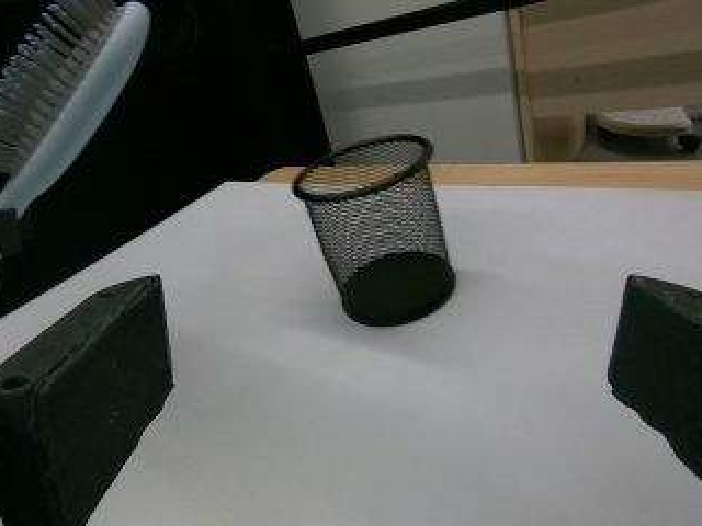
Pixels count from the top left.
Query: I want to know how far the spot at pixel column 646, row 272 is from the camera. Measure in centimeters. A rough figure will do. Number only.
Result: 28
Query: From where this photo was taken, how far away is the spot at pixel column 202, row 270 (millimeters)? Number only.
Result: 462
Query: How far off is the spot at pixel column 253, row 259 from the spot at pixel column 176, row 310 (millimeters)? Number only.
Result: 84
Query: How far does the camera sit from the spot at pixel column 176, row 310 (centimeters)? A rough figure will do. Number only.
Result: 41
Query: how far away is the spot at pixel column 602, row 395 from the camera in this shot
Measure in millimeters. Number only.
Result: 222
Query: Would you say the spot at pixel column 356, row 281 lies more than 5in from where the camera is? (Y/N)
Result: Y.
